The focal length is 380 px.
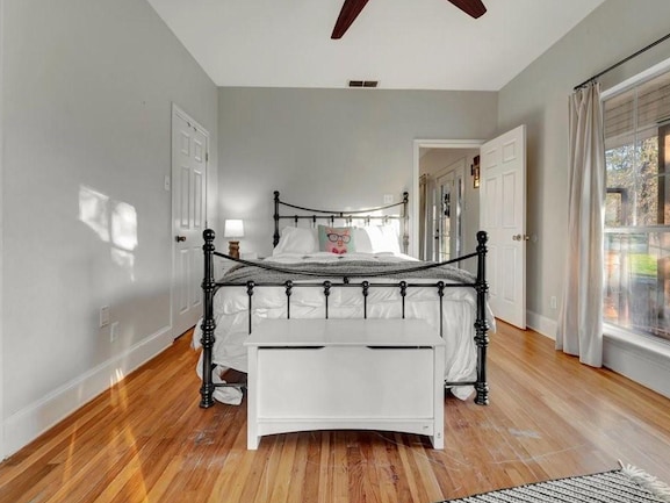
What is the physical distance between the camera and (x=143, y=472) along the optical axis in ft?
5.00

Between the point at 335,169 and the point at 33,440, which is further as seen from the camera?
the point at 335,169

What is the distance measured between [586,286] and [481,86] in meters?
2.67

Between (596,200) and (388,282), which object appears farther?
(596,200)

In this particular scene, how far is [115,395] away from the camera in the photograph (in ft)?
7.42

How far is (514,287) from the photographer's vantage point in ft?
12.5

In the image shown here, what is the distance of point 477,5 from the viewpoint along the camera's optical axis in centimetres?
213

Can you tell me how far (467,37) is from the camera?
10.6ft

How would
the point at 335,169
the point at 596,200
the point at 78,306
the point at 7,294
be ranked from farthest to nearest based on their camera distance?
the point at 335,169 → the point at 596,200 → the point at 78,306 → the point at 7,294

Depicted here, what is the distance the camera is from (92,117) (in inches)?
85.6

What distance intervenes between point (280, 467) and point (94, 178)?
5.98 feet

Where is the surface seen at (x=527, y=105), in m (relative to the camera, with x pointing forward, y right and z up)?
(3.84, 1.97, 1.50)

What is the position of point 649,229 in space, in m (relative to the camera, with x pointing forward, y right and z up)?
(2.42, 2.03, 0.14)

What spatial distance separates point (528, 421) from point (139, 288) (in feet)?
8.29

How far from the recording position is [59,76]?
1914mm

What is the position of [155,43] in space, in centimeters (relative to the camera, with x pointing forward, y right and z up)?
(292, -137, 158)

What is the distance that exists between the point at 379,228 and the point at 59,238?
8.93 ft

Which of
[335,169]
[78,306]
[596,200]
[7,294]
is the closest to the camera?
[7,294]

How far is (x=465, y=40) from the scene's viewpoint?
10.7 feet

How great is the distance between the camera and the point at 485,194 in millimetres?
4387

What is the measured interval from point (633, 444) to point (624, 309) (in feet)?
4.38

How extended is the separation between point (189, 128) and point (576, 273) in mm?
3533

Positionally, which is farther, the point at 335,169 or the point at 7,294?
the point at 335,169
